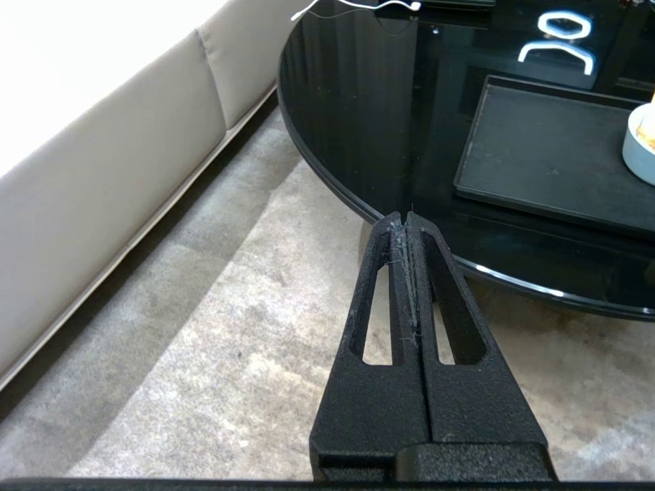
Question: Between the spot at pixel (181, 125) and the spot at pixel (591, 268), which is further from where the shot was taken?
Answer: the spot at pixel (181, 125)

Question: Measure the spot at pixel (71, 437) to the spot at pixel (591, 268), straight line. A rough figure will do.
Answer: 844 millimeters

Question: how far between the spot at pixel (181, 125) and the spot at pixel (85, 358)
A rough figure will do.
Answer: 496 millimeters

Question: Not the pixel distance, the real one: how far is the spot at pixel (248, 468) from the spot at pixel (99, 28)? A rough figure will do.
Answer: 845 millimeters

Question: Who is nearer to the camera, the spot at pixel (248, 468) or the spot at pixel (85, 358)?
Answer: the spot at pixel (248, 468)

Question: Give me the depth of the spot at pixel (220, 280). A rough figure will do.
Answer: 982 millimeters

